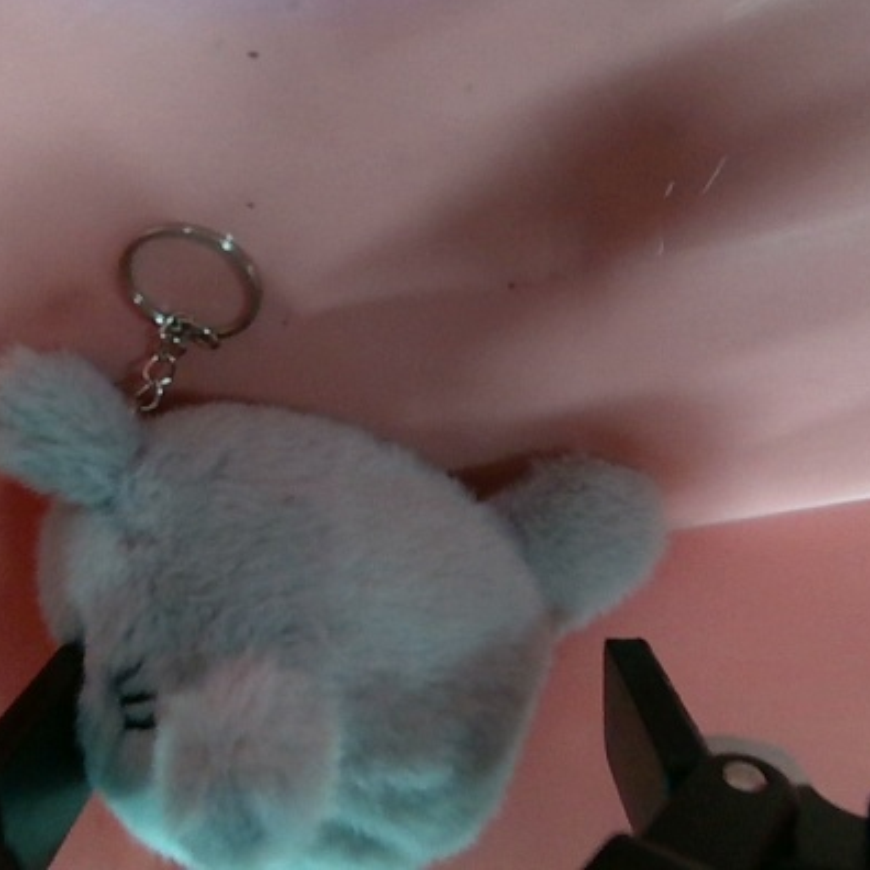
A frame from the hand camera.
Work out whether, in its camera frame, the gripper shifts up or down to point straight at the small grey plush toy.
As shown by the wrist cam, the gripper reaches the small grey plush toy in aim by moving up.
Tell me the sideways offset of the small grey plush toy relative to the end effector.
To be in line with the small grey plush toy, the fingertips should slide 0.4 centimeters to the left.
